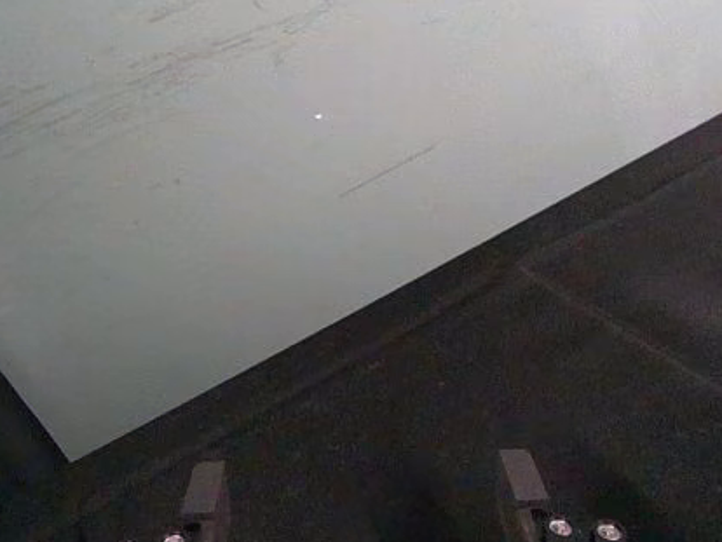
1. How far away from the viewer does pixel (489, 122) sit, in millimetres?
780 millimetres
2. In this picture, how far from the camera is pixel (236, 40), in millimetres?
644 millimetres
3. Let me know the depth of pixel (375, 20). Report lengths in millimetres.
686 millimetres
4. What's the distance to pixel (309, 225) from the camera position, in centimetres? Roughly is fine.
75 centimetres
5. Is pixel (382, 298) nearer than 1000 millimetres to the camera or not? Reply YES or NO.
YES
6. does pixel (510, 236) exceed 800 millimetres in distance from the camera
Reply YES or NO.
NO
